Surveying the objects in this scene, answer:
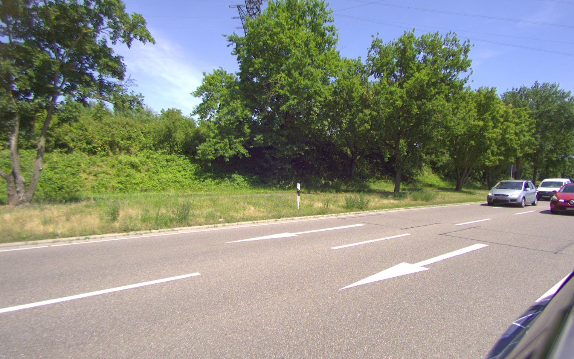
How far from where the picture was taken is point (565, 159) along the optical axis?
52724 mm

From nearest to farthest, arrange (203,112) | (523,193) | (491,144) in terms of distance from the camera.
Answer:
(523,193)
(203,112)
(491,144)

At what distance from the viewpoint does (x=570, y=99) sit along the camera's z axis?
3481 cm

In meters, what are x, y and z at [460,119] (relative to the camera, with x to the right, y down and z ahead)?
(12.15, -3.75, 20.35)

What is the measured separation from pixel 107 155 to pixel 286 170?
1415cm

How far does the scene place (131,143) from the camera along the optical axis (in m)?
20.5

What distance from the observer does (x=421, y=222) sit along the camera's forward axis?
1031 centimetres

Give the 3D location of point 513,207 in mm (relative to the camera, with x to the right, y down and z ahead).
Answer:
(12583, 1638, 16193)

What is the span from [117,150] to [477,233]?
807 inches

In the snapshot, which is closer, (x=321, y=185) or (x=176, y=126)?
(x=176, y=126)

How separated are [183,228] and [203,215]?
3.79 feet

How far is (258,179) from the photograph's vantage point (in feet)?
73.8

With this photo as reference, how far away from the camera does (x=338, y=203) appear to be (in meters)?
14.7

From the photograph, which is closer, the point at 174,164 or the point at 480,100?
the point at 174,164

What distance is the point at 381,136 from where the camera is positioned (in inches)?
786

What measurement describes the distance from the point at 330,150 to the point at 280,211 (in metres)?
22.2

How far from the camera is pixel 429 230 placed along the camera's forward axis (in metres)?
8.62

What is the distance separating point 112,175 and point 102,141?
3661 millimetres

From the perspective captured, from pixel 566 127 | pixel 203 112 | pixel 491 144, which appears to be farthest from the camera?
pixel 566 127

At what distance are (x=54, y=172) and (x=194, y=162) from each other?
899 cm

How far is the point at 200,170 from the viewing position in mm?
21636

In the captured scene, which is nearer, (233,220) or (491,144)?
(233,220)

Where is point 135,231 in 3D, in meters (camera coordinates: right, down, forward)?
(-3.90, 1.40, 7.84)
